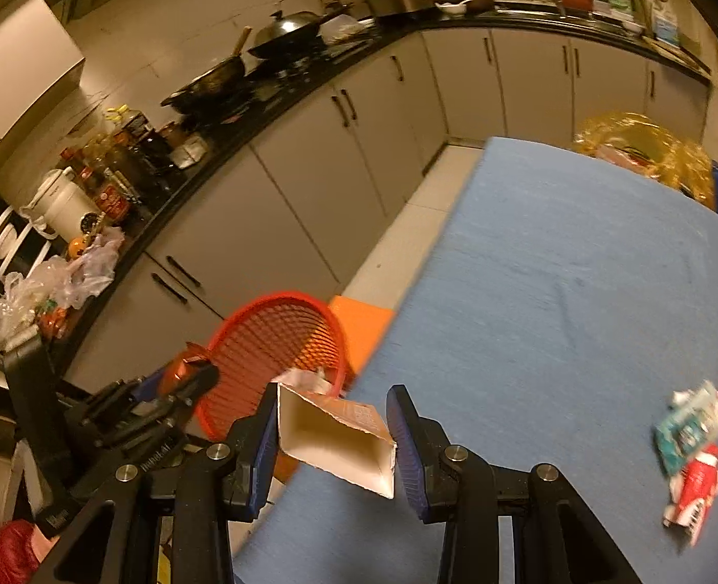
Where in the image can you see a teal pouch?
[690, 428]

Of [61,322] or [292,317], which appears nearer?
[292,317]

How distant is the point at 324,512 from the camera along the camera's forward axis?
228 millimetres

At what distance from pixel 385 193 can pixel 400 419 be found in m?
1.31

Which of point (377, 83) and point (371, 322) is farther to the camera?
point (377, 83)

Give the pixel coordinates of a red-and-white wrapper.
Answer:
(695,495)

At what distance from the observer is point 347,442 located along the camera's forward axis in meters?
0.10

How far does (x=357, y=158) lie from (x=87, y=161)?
902 millimetres

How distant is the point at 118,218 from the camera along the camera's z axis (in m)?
0.63

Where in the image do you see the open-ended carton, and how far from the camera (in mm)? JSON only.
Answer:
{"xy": [340, 443], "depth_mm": 103}

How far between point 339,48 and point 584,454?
1424 millimetres

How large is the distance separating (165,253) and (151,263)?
0.141 ft

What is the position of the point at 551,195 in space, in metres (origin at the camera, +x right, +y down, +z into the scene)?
(0.259, -0.130, 0.350)

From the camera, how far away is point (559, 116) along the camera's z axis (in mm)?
1096

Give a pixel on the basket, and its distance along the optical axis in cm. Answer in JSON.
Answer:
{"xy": [273, 356], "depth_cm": 45.4}

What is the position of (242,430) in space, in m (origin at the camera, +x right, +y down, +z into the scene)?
(-0.035, 0.042, 0.084)

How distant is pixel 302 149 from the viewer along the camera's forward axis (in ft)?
2.91

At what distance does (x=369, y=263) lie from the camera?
1352 millimetres

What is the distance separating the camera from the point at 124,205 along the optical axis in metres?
0.64

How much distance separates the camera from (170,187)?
0.65 metres

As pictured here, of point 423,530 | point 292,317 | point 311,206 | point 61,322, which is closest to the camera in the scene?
point 423,530
